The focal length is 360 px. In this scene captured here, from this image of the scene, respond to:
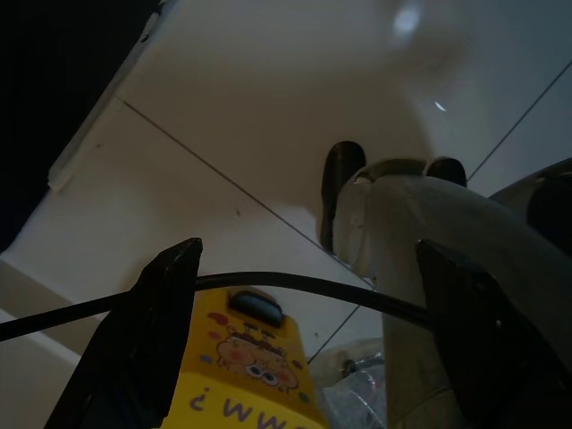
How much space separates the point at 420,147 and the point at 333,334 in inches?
14.14

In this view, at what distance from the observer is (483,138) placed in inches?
23.20

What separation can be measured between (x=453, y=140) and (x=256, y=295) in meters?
0.415

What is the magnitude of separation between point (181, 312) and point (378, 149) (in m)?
0.534

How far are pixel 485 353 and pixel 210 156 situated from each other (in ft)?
1.745

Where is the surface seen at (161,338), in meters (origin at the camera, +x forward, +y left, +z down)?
(0.080, 0.028, 0.028)

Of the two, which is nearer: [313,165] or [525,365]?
[525,365]

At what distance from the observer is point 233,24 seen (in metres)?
0.526

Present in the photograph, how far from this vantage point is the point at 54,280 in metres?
0.588

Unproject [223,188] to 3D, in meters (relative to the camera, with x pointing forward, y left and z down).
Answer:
(0.581, 0.101, -0.043)

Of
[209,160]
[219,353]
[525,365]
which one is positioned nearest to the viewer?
[525,365]

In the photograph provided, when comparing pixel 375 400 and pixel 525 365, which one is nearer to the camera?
pixel 525 365

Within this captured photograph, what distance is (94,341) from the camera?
2.81 inches

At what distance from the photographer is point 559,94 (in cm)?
57.9

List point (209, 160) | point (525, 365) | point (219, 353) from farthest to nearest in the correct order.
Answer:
point (209, 160)
point (219, 353)
point (525, 365)

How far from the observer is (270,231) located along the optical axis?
602 millimetres

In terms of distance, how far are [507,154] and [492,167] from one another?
0.033 metres

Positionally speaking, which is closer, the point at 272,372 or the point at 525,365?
the point at 525,365

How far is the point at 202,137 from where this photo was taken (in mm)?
561

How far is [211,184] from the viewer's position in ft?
1.898

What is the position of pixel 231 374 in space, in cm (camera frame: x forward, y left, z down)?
(38.5, 5.8, 17.4)

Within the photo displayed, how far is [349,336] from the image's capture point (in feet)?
2.125

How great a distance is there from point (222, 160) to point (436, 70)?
0.369 metres
